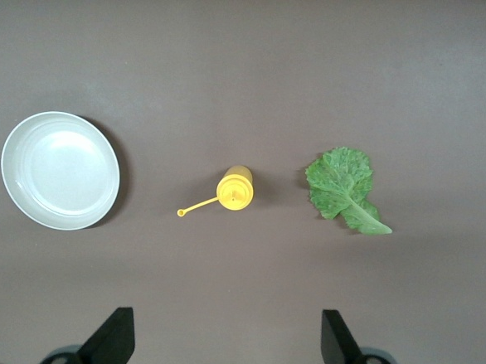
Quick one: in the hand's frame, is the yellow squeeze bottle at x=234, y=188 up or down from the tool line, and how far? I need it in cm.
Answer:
up by 4.6
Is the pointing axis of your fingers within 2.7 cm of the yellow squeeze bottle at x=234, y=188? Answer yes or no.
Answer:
no
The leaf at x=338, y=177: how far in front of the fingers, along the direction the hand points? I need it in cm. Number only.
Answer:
38.0
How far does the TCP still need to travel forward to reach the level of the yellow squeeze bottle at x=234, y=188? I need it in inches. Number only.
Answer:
9.8
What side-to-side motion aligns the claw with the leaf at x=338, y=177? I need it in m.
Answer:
right by 0.160
